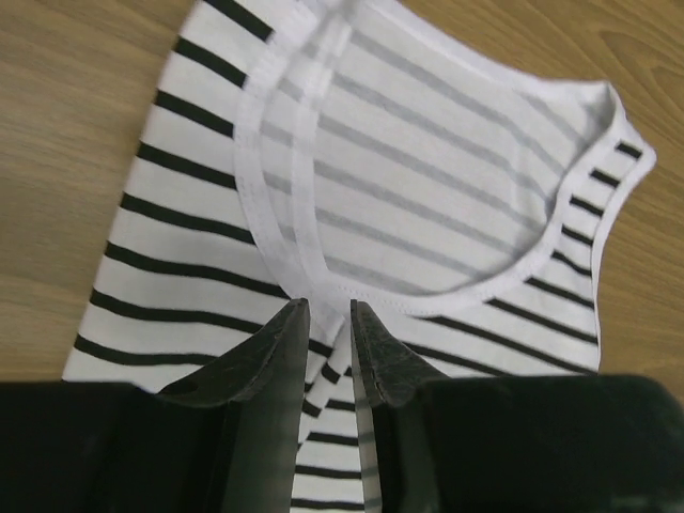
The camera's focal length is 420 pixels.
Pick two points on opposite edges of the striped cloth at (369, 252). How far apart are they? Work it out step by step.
Real span: about 22.0 cm
Edge pixels: (294, 482), (441, 33)
Span in pixels = sqrt((441 - 294)^2 + (482 - 33)^2) = 472 px
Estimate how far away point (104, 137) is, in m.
0.148
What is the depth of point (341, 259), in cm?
18.7
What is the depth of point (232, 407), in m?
0.062
